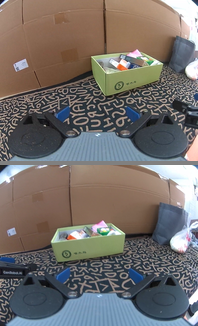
[request] Say the depth of the cardboard wall seen at (74, 37). [cm] No need to be exact. Number only.
[reply] 32
[request] Between the spot at (168, 61) and the green box seen at (131, 79), how far is it? [cm] No need to be exact. Number only.
[reply] 53
[request] Distance from the spot at (67, 50) to the cardboard wall seen at (74, 37)? [cm] No need to be exact. Number only.
[reply] 6
[request] Is the spot at (34, 64) farther from the camera than the spot at (168, 61), or is it the other way around?
[reply] spot at (168, 61)
[request] Compare the depth of the spot at (100, 111) and the green box seen at (131, 79). Which is farther?
[reply] green box seen at (131, 79)
